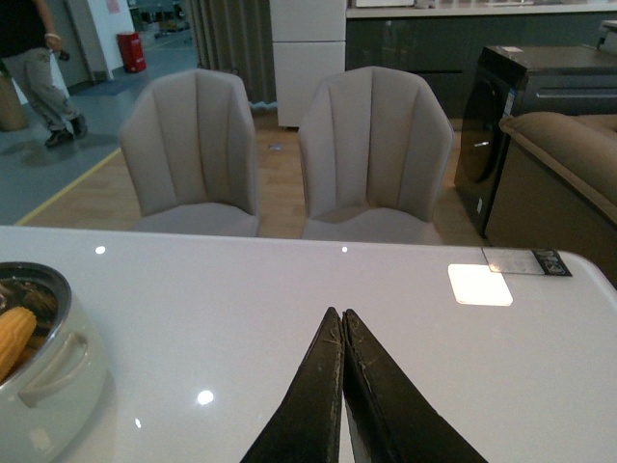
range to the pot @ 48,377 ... 0.4 metres
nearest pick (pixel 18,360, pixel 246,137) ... pixel 18,360
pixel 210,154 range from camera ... 1.3 metres
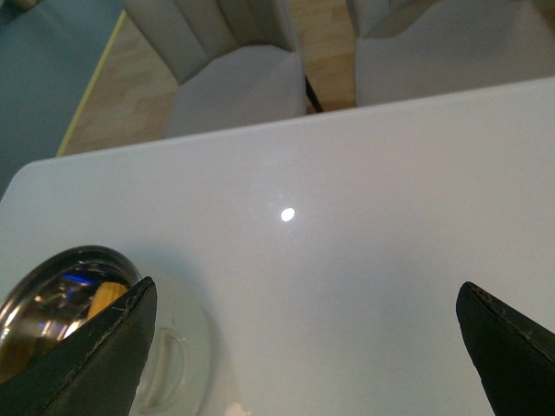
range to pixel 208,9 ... 1.1 metres
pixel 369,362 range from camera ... 0.4 metres
